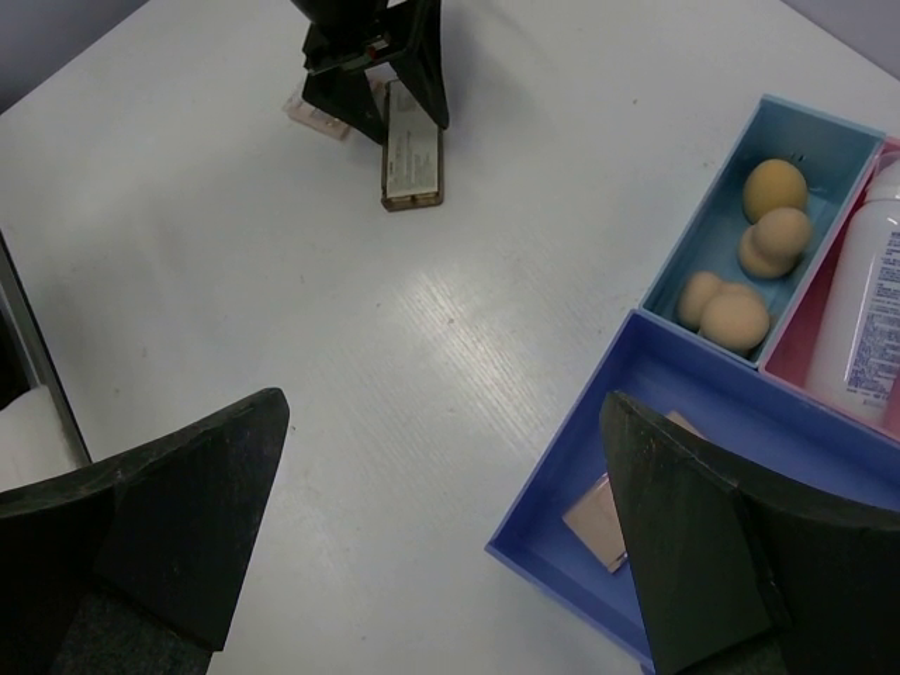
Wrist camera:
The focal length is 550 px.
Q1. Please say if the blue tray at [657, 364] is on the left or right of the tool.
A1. Easy: right.

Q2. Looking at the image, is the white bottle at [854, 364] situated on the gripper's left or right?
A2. That's right.

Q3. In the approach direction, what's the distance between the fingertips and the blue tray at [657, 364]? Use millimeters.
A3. 150mm from the fingertips.

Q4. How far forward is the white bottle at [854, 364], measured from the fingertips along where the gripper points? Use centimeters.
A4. Around 10.7cm forward.

